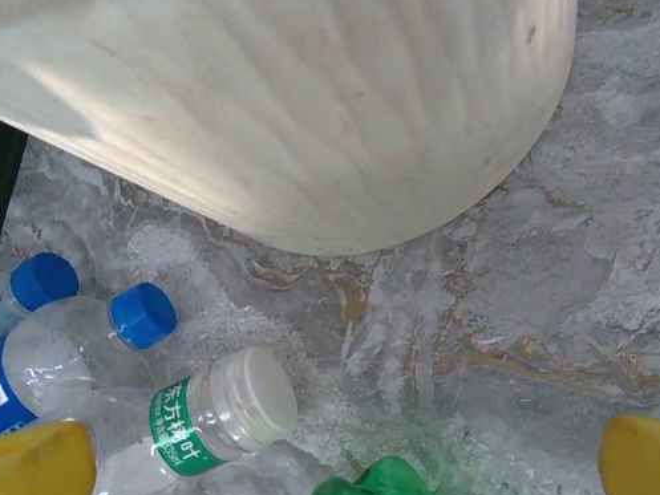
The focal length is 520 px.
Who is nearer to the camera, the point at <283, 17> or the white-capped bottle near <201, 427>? point at <283, 17>
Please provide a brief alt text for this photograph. Plastic bottles on a marbled surface
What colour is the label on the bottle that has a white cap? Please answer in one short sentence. The label is green with white lettering.
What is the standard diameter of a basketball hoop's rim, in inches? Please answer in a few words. 18 inches
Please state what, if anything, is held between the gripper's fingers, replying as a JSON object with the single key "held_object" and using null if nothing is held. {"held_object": null}
